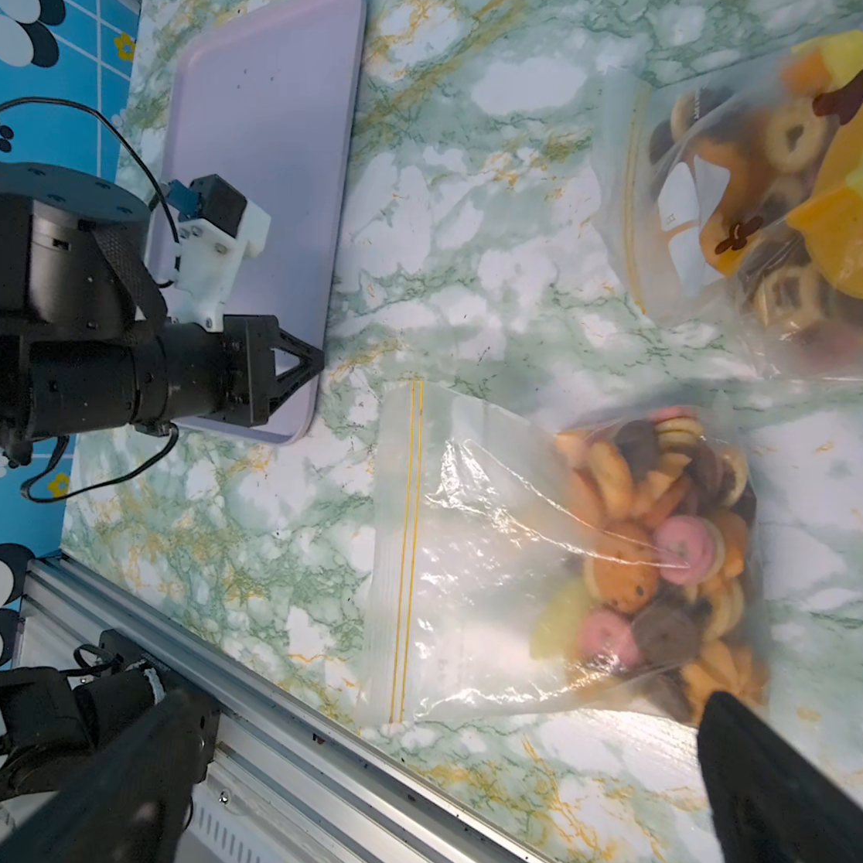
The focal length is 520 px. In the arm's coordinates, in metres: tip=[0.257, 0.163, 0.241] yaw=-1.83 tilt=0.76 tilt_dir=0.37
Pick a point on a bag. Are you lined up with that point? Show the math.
Bag: at (567, 583)
Going straight down, the gripper lands at: (625, 580)
Gap right in the picture ~ -0.035 m
Gap up in the picture ~ -0.006 m
Picture right, in the arm's axes = (cos(yaw), sin(yaw)) = (cos(-1.83), sin(-1.83)) = (-0.256, -0.967)
Picture up, in the arm's axes = (-sin(yaw), cos(yaw)) = (0.967, -0.256)
Move = gap right * picture right + gap up * picture up = -0.035 * (-0.256, -0.967) + (-0.006) * (0.967, -0.256) = (0.003, 0.035) m
Target = tip + move = (0.257, 0.163) + (0.003, 0.035) = (0.260, 0.198) m
Length of the move = sqrt(0.003**2 + 0.035**2) = 0.035 m
Lined up (within 0.02 m)? 0.035 >= 0.02, so no
